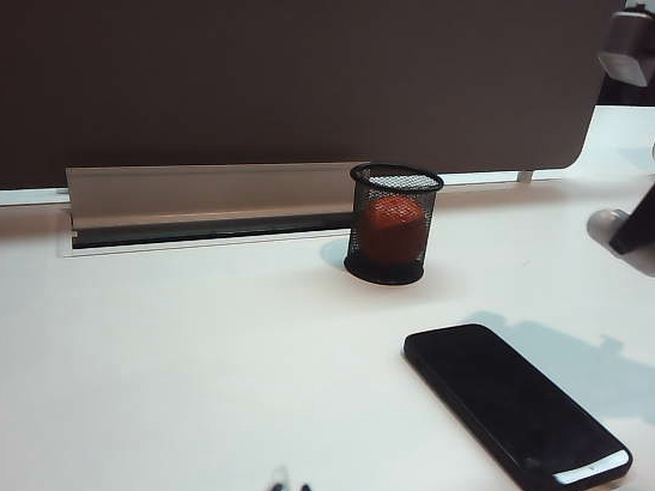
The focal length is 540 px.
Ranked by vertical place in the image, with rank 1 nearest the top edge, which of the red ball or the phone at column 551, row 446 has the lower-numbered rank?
the red ball
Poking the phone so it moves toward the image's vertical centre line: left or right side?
right
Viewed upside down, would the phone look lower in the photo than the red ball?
no
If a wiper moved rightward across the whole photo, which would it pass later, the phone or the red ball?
the phone
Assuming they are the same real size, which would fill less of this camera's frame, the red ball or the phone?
the red ball
